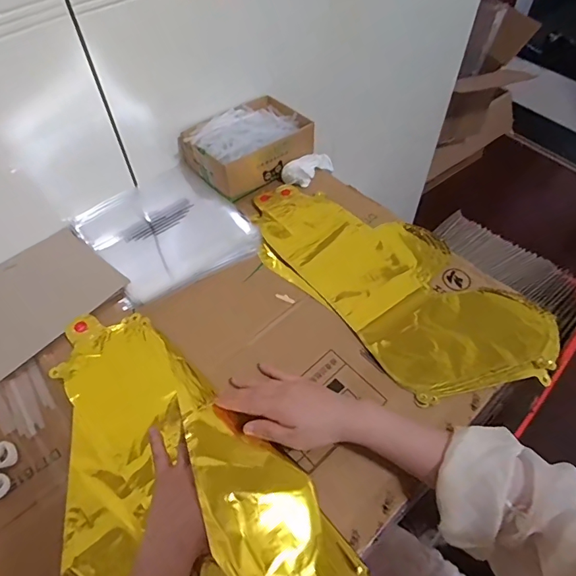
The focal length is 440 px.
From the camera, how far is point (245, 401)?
48.0cm

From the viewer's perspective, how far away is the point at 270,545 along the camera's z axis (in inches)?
16.04

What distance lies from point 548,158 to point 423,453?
87.35 inches

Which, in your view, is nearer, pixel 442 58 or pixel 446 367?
pixel 446 367

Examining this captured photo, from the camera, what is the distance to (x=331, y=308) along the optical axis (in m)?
0.580

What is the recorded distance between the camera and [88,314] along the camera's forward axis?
0.581 m

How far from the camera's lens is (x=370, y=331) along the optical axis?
561mm

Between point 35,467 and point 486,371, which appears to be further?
point 486,371

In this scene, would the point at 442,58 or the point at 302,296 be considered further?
the point at 442,58

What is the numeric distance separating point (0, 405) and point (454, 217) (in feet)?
3.080

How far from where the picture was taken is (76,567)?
0.412 metres

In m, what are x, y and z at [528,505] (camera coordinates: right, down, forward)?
(0.211, 0.191, 0.384)

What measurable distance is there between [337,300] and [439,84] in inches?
41.25

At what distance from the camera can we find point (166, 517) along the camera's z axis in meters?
0.408

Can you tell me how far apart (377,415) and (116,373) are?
308 mm

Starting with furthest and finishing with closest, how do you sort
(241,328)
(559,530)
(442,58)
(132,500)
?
(442,58) → (241,328) → (132,500) → (559,530)

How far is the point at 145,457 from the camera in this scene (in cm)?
46.8

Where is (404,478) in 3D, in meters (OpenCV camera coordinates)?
(0.122, 0.200, 0.460)

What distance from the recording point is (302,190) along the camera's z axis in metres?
0.726

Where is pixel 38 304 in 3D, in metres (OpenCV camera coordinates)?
(-0.342, 0.022, 0.599)

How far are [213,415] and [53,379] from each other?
20.3 cm

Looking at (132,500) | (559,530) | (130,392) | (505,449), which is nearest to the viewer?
(559,530)

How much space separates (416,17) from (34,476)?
1.350 meters
